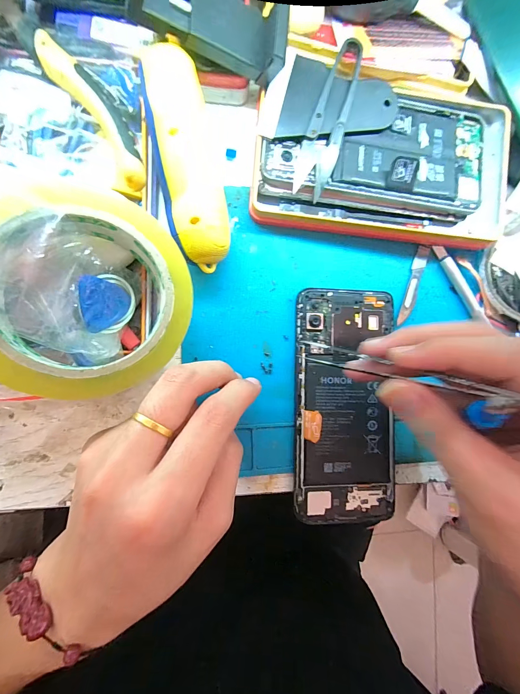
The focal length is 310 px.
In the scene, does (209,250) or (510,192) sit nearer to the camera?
(209,250)

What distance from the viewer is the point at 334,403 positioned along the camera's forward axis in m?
0.207

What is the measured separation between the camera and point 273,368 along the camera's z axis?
210 mm

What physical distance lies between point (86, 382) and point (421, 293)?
0.744 ft

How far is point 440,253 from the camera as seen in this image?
22.6 cm

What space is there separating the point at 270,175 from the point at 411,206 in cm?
10.2

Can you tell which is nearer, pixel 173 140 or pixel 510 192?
pixel 173 140

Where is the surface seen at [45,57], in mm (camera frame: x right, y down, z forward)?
(-114, -153, 163)

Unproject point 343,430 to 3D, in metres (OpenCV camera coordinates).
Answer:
(0.056, 0.057, 0.207)

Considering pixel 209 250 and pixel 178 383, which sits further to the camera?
pixel 209 250

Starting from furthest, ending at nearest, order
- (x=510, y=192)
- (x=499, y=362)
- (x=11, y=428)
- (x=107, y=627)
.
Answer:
(x=510, y=192), (x=11, y=428), (x=107, y=627), (x=499, y=362)

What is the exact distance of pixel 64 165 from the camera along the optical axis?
175 mm

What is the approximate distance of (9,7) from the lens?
16.7 centimetres

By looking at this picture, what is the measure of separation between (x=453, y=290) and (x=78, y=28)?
0.301 m

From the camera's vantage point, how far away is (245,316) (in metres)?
0.209

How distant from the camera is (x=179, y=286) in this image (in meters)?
0.163

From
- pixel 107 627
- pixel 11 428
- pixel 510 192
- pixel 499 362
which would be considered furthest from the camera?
pixel 510 192

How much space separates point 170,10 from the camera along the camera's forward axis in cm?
16.1

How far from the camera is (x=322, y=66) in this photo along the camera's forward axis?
0.643ft

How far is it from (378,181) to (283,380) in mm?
148

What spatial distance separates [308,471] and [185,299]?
5.34 inches

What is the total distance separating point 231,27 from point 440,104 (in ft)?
0.500

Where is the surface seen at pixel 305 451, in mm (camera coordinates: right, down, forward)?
(30, 69, 204)
